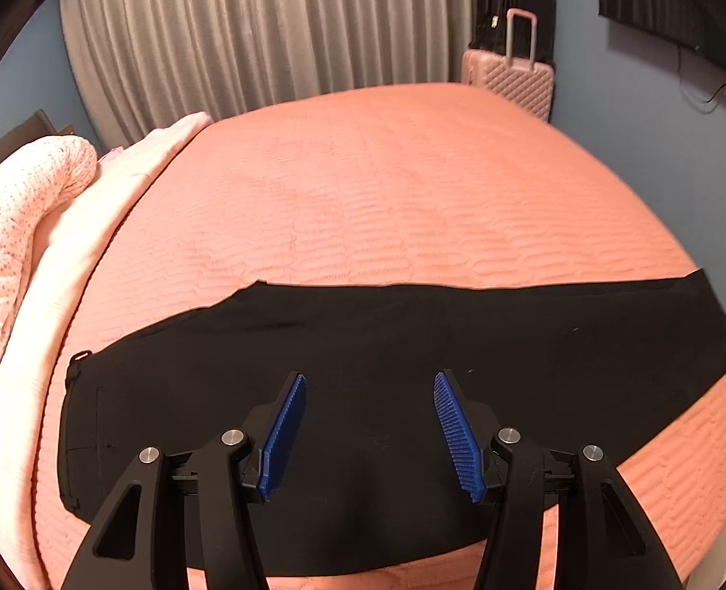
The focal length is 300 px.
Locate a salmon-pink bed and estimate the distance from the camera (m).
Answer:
(369,187), 0.391 m

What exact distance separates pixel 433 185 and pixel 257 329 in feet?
0.961

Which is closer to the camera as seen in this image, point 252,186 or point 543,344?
point 543,344

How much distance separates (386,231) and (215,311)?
0.645 feet

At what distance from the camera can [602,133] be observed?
2.454ft

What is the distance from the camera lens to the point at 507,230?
0.307 meters

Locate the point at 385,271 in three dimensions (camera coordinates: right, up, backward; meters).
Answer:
(0.021, 0.023, -0.282)

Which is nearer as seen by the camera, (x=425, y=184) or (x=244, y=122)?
(x=425, y=184)

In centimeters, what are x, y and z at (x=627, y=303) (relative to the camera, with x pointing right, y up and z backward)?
(27.7, -0.6, -22.1)

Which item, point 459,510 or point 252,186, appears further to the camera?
point 252,186

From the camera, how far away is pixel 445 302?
0.789 feet

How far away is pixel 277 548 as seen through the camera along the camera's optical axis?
0.133 metres

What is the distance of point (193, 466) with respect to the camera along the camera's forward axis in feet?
0.214

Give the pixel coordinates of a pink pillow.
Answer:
(27, 220)

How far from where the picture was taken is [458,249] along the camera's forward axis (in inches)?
11.54

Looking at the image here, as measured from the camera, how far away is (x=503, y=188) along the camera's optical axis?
0.368m

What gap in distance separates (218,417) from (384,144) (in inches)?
19.42

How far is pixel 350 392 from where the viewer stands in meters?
0.200

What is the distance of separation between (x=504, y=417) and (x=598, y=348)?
0.117 m
